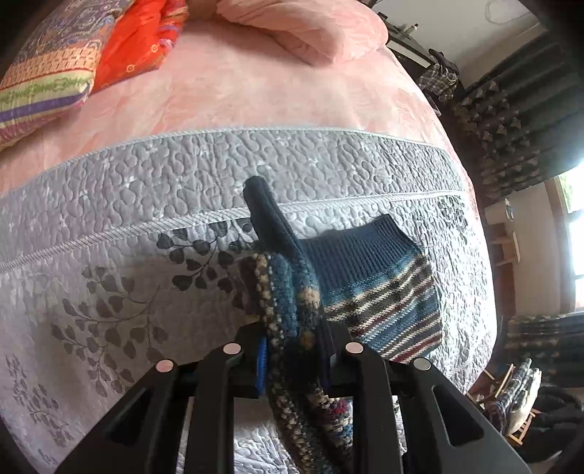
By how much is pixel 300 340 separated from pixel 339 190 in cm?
33.0

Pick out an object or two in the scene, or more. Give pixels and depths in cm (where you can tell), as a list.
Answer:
- pillow (47, 69)
- quilted bedspread (146, 219): 26.3 cm
- blanket (256, 84): 36.8 cm

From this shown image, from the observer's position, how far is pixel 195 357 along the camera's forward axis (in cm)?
25.0

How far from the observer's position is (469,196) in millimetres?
596

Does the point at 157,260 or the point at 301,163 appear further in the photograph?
the point at 301,163

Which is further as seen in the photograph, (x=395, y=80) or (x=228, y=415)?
(x=395, y=80)

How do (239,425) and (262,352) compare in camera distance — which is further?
(239,425)

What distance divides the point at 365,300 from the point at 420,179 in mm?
353

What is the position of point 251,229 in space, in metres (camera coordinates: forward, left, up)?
(0.314, 0.057, 0.025)

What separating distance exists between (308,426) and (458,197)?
2.384 feet

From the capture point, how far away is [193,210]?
0.290 meters

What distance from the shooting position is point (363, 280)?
32.0 centimetres

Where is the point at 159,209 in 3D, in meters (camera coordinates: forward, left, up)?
(0.272, 0.185, 0.054)

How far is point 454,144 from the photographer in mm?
1551

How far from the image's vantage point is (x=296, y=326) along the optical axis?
0.312ft

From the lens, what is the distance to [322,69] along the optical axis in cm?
44.0

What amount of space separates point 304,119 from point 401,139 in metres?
0.272

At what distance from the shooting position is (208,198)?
0.300 metres
